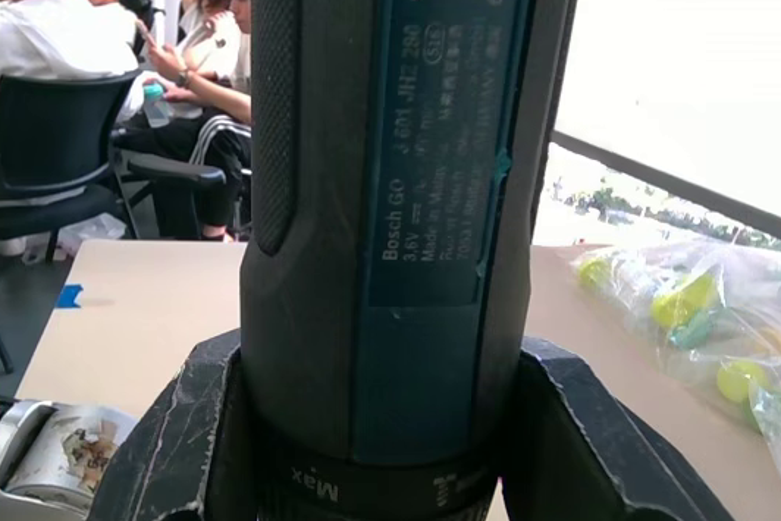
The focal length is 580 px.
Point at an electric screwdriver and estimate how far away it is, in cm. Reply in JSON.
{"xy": [410, 49], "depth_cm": 5.5}
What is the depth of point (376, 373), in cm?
6.5
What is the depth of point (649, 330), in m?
0.53
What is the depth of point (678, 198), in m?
0.93
